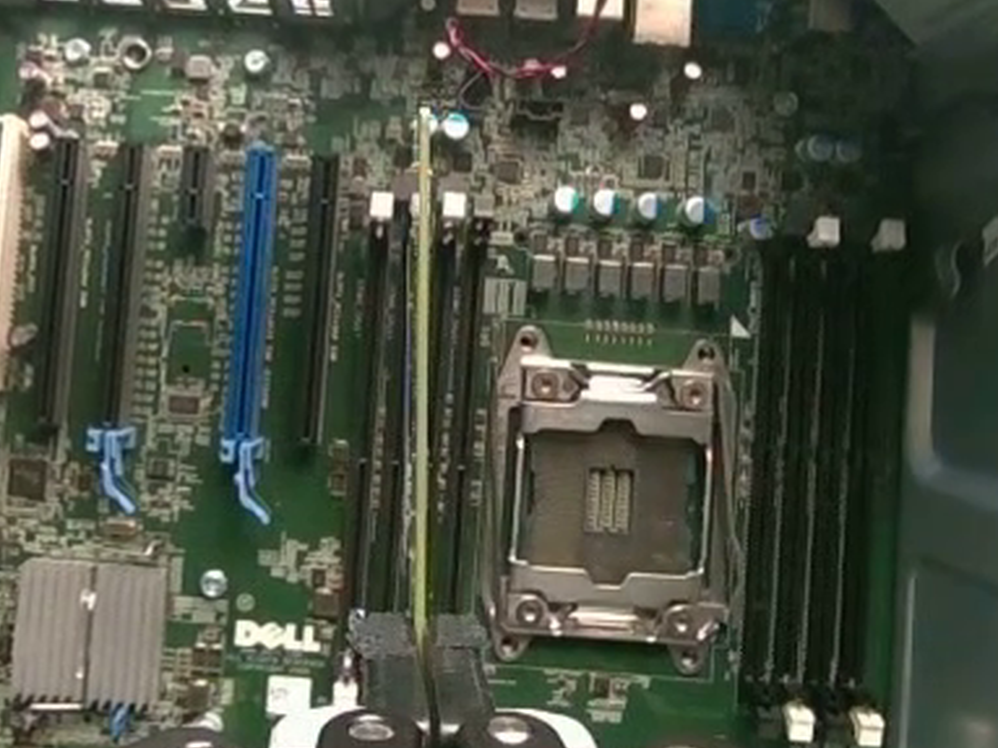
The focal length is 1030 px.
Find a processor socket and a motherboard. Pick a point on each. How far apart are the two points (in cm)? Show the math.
Processor socket: at (611, 530), depth ≈ 31.8 cm
Motherboard: at (313, 329), depth ≈ 32.3 cm
Offset in the image plane ≈ 11.1 cm
Depth offset = 32.3 - 31.8 = 0.5 cm
Straight-line distance = sqrt(offset in the image plane^2 + depth offset^2) = sqrt(11.1^2 + 0.5^2) = 11.1 cm
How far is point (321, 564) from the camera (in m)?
0.321
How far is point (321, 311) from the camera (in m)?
0.323
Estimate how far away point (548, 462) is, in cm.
32.0
